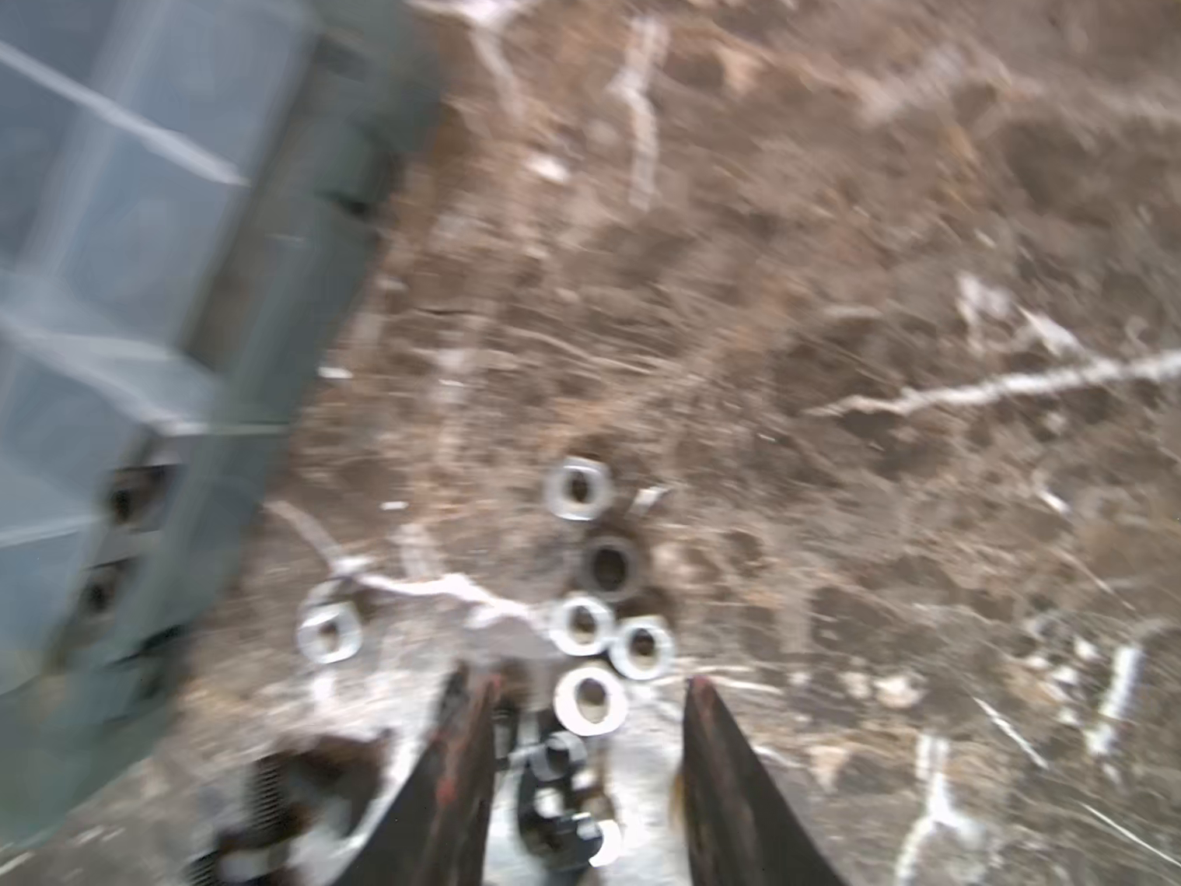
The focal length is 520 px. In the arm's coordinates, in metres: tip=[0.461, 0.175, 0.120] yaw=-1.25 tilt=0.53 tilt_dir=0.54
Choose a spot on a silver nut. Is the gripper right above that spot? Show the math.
Silver nut: pixel (580, 485)
Spot straight below the gripper: (621, 577)
Offset right in the picture ~ -0.016 m
Offset up in the picture ~ 0.031 m
Picture right, in the arm's axes = (cos(yaw), sin(yaw)) = (cos(-1.25), sin(-1.25)) = (0.315, -0.949)
Picture up, in the arm's axes = (-sin(yaw), cos(yaw)) = (0.949, 0.315)
Move = offset right * picture right + offset up * picture up = -0.016 * (0.315, -0.949) + 0.031 * (0.949, 0.315) = (0.024, 0.025) m
Target = tip + move = (0.461, 0.175) + (0.024, 0.025) = (0.485, 0.200) m
Distance to move = sqrt(0.024**2 + 0.025**2) = 0.035 m
Lined up (within 0.02 m)? 0.035 >= 0.02, so no
